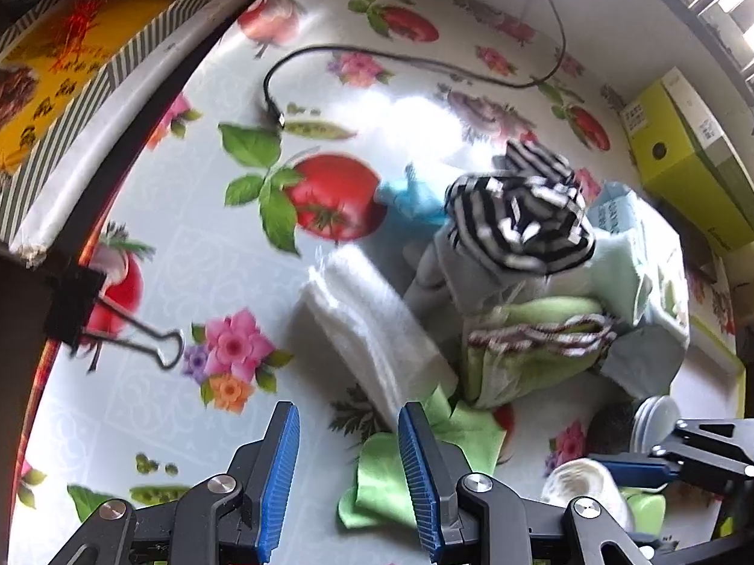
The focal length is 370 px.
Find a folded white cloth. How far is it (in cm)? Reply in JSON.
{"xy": [378, 331], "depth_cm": 19.4}
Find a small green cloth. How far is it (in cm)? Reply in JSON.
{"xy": [390, 476], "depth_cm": 19.3}
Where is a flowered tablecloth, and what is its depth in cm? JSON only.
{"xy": [204, 289], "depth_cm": 20.1}
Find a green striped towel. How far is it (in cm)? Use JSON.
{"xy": [535, 343], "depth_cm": 19.0}
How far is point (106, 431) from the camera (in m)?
0.171
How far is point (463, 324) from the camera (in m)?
0.211
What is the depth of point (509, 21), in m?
0.344
